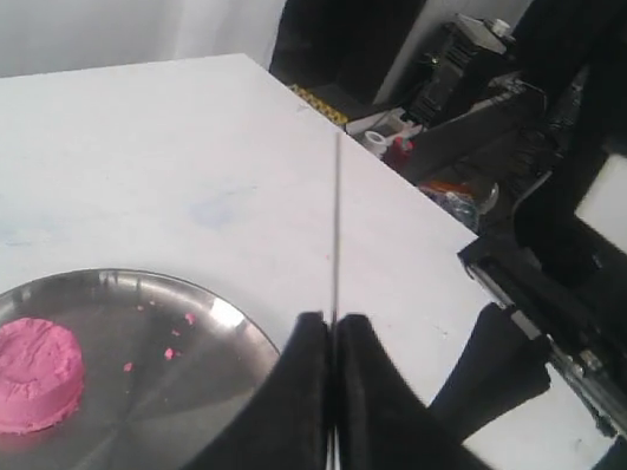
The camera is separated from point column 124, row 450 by 16.1 inches.
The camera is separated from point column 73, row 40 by 29.3 inches.
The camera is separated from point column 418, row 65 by 104.0 inches.
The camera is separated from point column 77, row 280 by 18.9 inches.
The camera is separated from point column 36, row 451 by 15.3 inches.
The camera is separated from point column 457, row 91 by 103.2 inches.
